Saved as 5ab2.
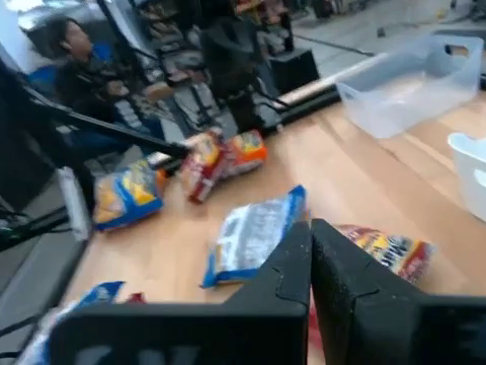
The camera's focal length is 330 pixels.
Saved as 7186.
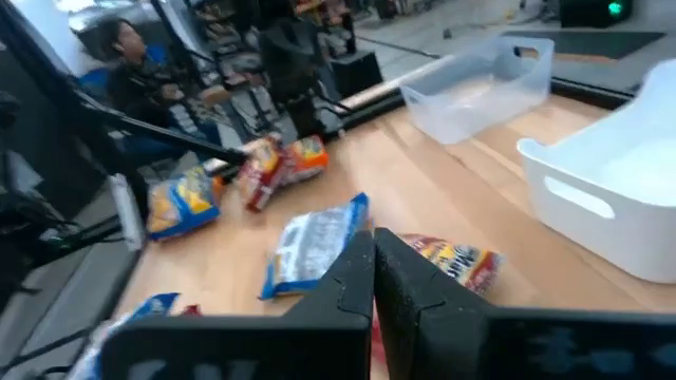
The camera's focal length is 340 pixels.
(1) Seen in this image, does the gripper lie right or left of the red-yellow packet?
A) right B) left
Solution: B) left
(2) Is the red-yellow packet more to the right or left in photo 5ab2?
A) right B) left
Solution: A) right
